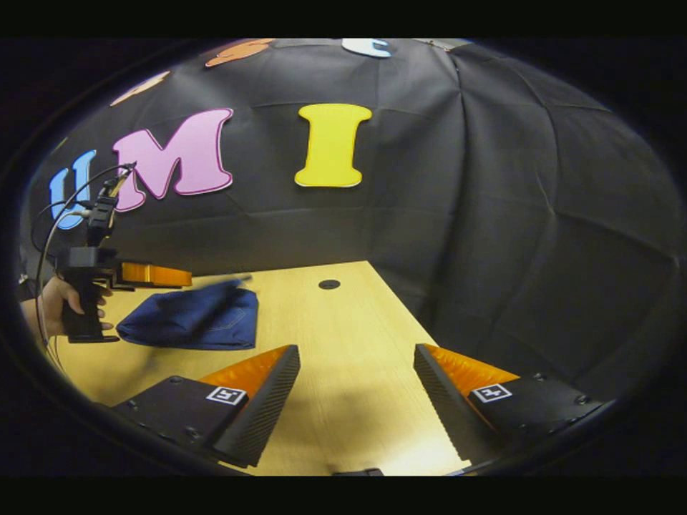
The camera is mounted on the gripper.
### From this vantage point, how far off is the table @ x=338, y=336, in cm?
approx. 40.9 centimetres

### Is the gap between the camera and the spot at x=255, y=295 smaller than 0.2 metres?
no

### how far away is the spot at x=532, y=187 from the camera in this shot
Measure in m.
approx. 0.378 metres

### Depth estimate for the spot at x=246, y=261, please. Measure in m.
approx. 0.637 metres

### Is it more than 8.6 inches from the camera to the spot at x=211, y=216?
yes

